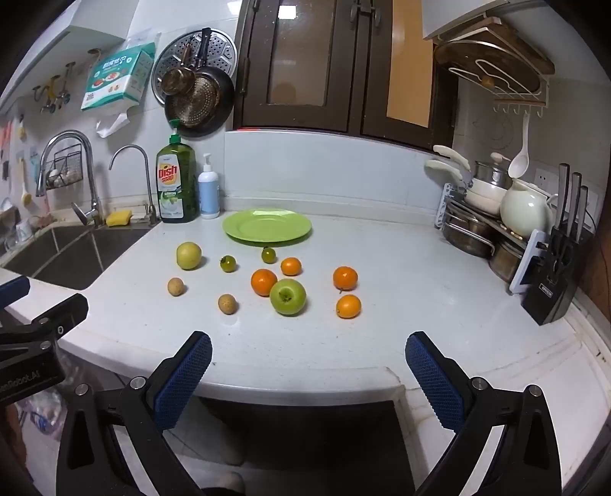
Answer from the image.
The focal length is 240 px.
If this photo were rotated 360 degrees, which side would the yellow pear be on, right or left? left
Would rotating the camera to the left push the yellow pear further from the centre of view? no
